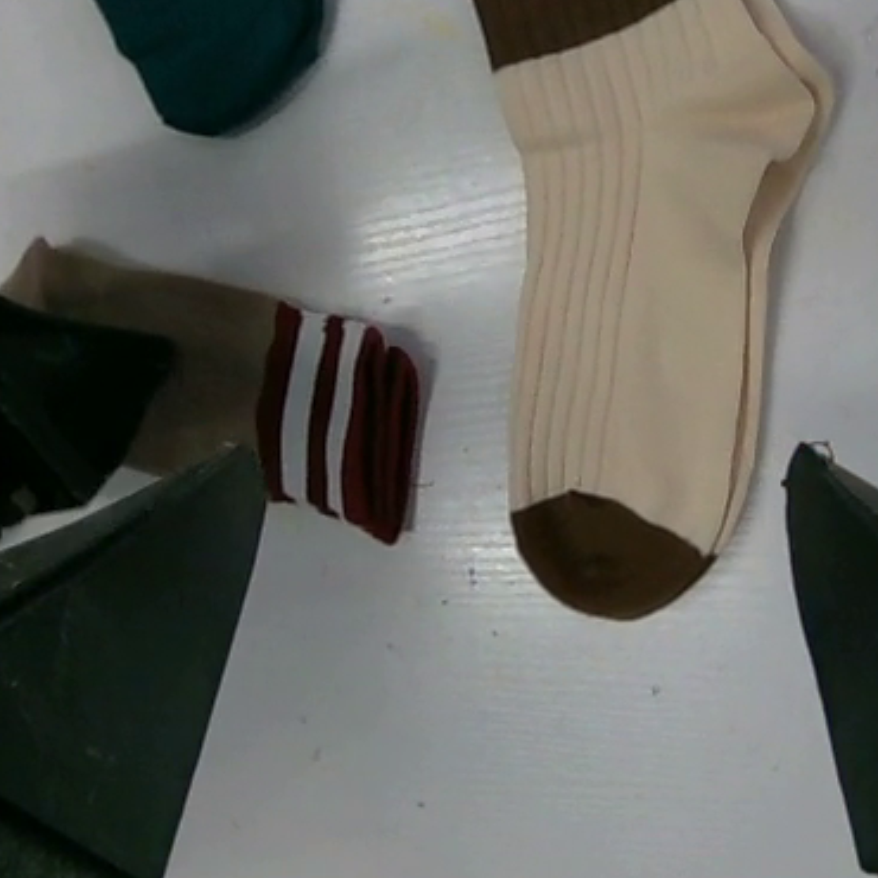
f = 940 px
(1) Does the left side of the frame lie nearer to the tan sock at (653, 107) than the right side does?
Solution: no
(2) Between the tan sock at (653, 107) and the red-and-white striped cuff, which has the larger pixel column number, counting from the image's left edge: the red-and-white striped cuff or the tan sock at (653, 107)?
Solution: the tan sock
